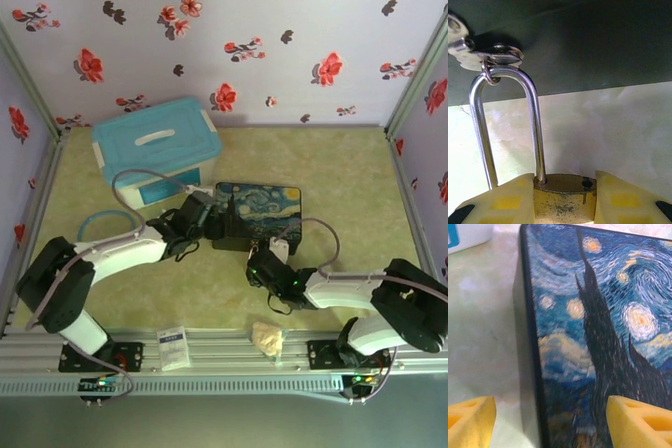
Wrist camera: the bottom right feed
Given the box at (609, 317) and the point at (500, 359), return the one closer to the camera. Answer in JSON.
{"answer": "box at (609, 317)"}
What's the depth to the point at (590, 302)? Answer in centimetres. Answer in JSON.
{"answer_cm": 13.4}
hey which is further back, the point at (515, 281) or the point at (595, 266)
Answer in JSON.
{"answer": "point at (515, 281)"}
What's the z-distance of the point at (615, 410) from the camera? Answer in centimetres. Answer in JSON.
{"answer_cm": 8.4}
Tell me the distance between the camera and the point at (537, 280). Answer in centimetres. Answer in JSON.
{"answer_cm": 12.5}
